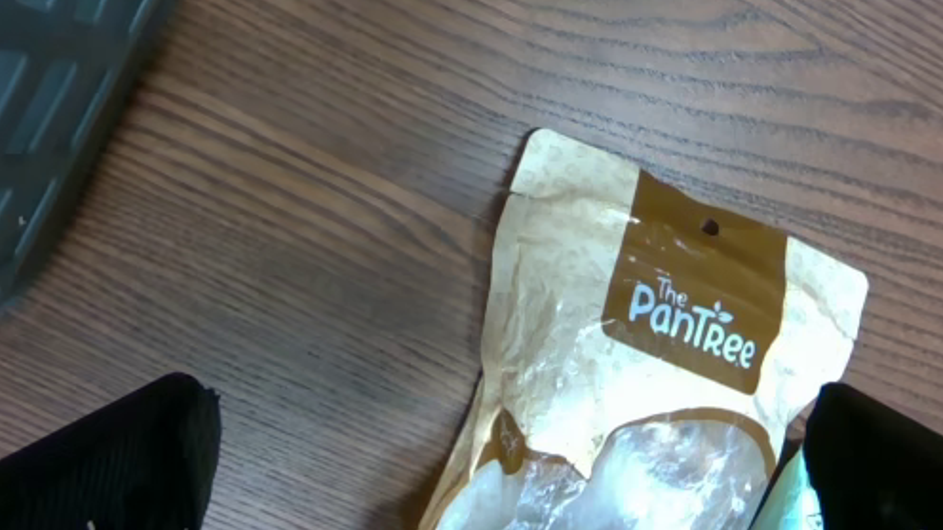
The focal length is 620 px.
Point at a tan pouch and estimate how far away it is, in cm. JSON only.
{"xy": [673, 318], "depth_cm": 21.6}
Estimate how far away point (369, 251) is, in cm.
23.4
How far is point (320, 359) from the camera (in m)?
0.235
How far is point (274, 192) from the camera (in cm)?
22.9
